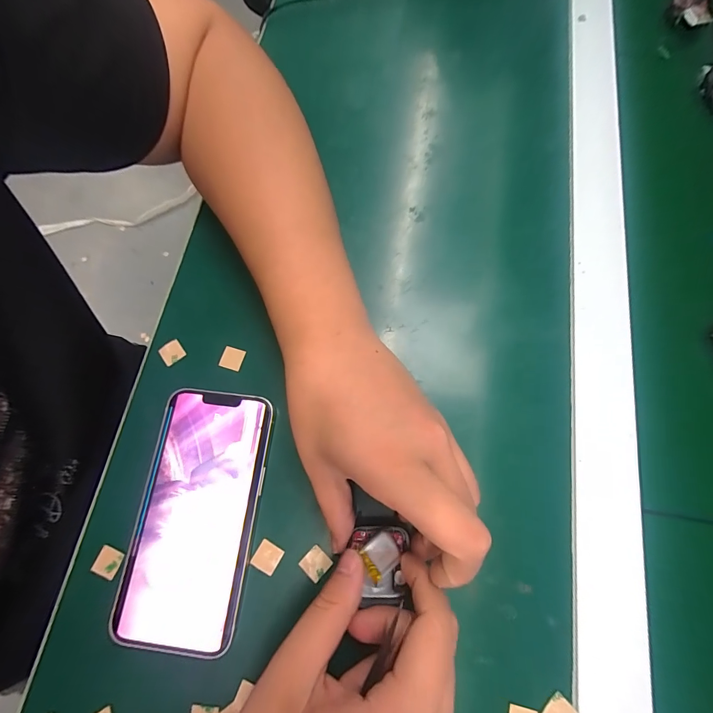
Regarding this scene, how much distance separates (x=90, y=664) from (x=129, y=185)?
1454 mm

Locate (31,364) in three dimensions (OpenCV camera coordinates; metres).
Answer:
(-0.192, 0.005, 0.212)

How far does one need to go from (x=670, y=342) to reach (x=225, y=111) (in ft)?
1.19

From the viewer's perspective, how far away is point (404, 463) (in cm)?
15.9

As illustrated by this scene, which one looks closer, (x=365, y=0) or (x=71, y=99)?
(x=71, y=99)

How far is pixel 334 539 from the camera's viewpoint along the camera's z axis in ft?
0.67

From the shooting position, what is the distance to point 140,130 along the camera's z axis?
220mm

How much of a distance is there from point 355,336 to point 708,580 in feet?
3.87

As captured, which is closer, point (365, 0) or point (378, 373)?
point (378, 373)

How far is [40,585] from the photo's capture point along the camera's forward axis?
246mm

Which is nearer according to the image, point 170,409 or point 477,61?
point 170,409

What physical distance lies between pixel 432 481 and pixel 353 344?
0.08 m

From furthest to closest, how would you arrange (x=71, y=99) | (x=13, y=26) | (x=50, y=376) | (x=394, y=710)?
(x=50, y=376) > (x=71, y=99) > (x=13, y=26) > (x=394, y=710)

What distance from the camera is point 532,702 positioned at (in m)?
0.19

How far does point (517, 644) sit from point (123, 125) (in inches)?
14.72

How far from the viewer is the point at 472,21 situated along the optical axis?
37.4 cm

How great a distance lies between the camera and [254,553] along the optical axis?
218 millimetres

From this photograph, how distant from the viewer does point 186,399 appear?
0.783 ft

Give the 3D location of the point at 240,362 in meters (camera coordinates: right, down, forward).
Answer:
(-0.082, 0.004, 0.256)

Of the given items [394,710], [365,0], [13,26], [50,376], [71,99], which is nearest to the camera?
[394,710]

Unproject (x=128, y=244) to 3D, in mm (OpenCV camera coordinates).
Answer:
(-744, -366, 1173)

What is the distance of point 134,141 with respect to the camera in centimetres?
22.6

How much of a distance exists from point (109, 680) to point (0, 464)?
13.8cm
